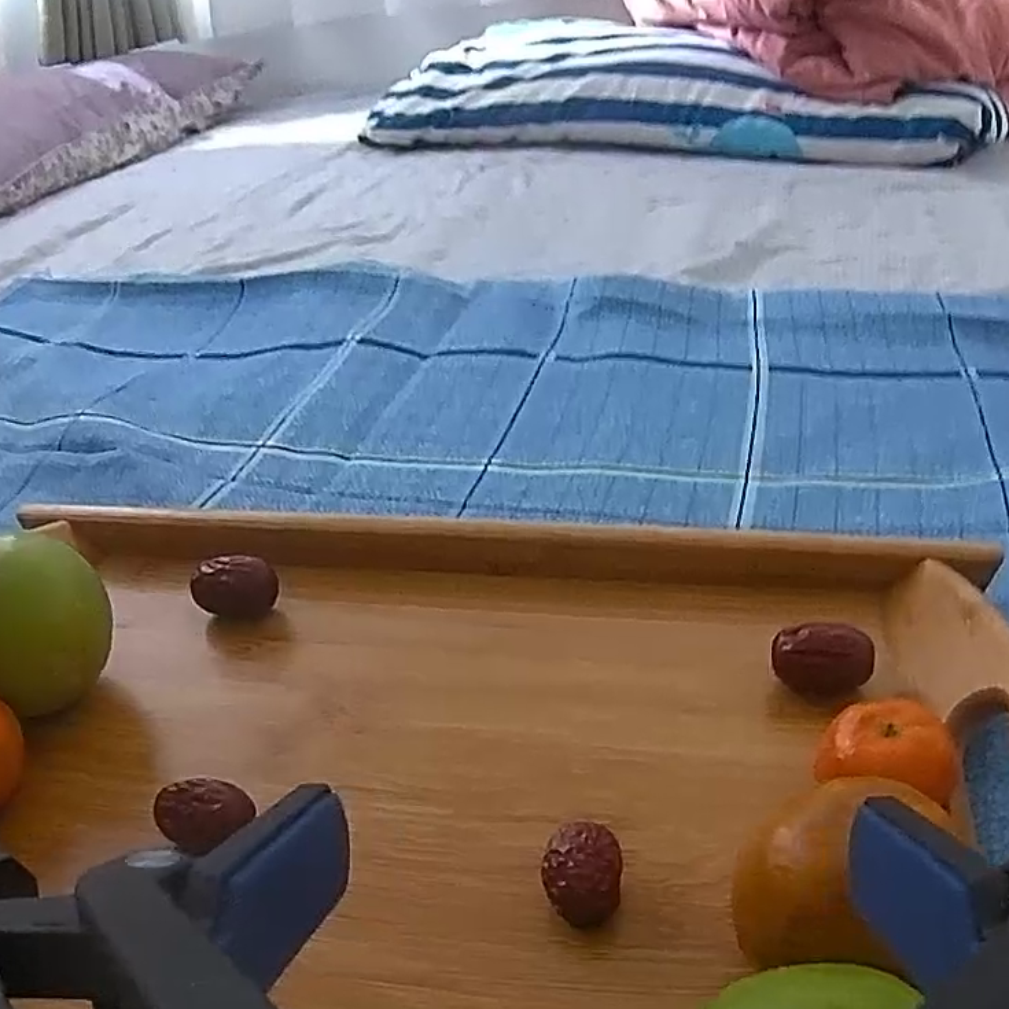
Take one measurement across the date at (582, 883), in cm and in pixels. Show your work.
True span ≈ 2.7 cm
Endpoints: (582, 821), (582, 931)
Apparent span = 931 − 821 = 110 px
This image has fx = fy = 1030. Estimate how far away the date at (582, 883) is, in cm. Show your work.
Depth = focal length × true span / apparent span = 1030 × 2.7 / 110 = 25.3 cm
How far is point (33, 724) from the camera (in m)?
0.300
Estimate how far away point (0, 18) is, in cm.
130.0
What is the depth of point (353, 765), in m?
0.288
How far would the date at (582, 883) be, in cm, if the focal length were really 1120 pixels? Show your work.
Depth = focal length × true span / apparent span = 1120 × 2.7 / 110 = 27.5 cm
